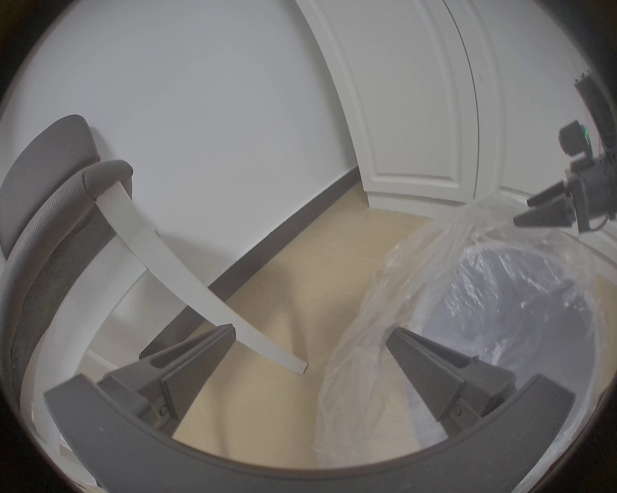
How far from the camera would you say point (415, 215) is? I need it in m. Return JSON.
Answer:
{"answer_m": 0.557}
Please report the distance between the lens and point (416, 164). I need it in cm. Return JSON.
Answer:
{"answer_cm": 42.5}
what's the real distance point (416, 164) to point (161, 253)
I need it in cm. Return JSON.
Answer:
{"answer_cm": 61.6}
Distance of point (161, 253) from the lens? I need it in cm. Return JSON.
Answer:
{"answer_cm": 11.4}
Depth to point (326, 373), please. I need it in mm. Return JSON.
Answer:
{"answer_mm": 288}
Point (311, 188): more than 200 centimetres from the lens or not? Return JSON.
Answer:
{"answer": false}
